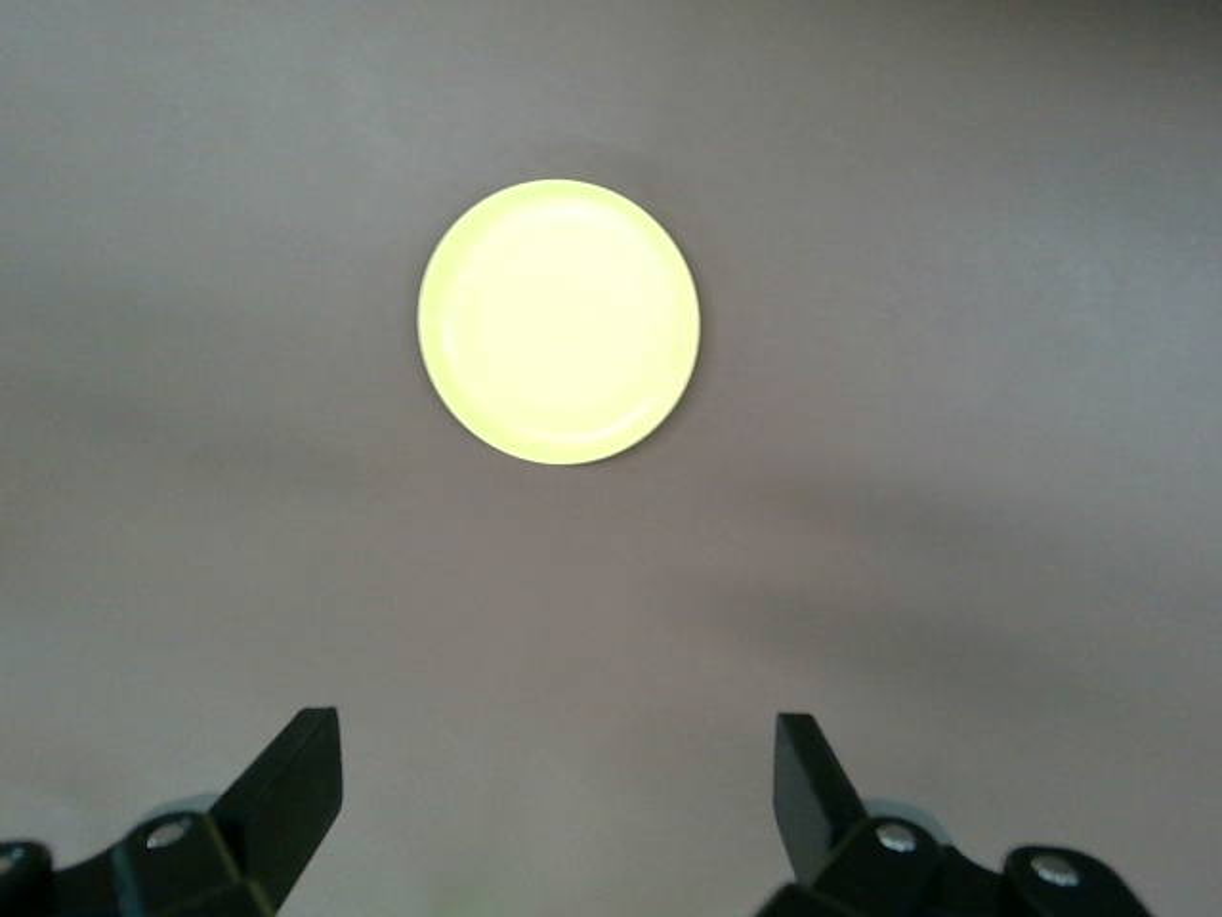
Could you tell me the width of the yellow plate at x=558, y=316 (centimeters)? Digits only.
18.7
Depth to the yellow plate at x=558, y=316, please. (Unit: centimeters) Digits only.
49.9
